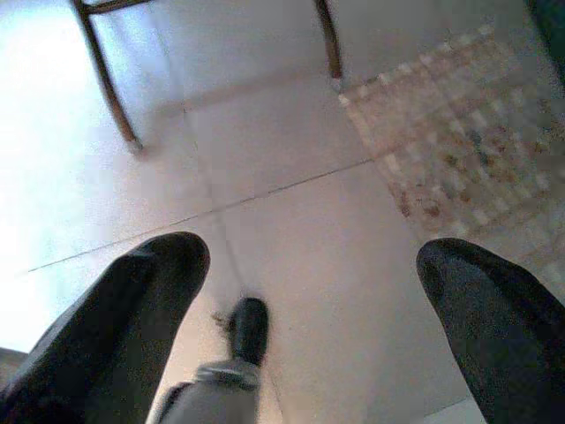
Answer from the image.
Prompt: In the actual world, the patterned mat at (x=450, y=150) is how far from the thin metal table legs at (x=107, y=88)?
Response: 26.4 inches

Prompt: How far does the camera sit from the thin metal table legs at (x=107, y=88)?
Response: 23.9 inches

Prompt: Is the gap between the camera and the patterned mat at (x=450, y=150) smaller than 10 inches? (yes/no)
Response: no

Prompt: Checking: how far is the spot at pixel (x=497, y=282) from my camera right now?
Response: 2.7 inches

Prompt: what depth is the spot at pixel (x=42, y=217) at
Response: 26.8 inches

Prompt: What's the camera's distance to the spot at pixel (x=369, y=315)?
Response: 27.4 inches

